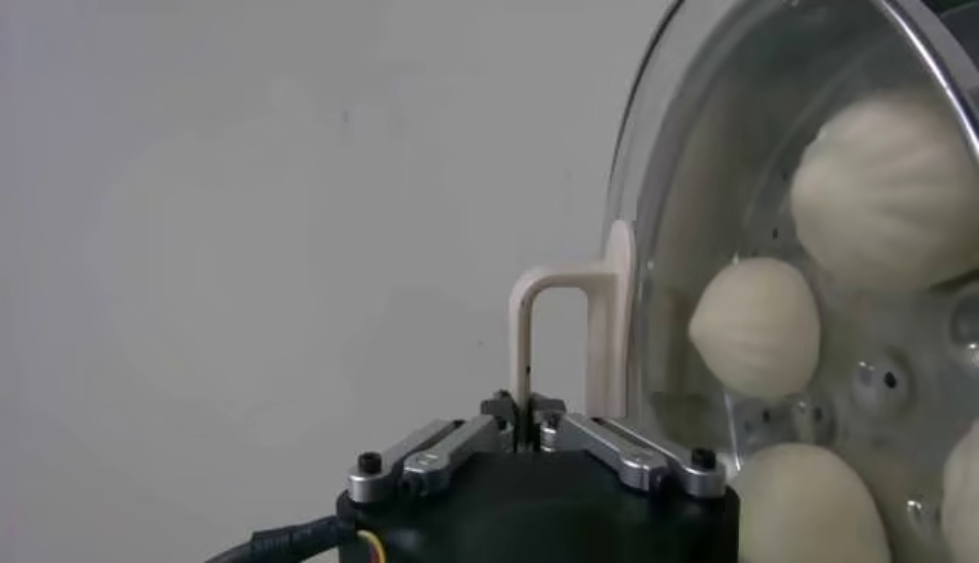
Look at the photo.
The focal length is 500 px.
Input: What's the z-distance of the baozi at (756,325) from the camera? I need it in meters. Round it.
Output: 0.26
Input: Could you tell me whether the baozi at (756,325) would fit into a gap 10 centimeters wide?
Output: yep
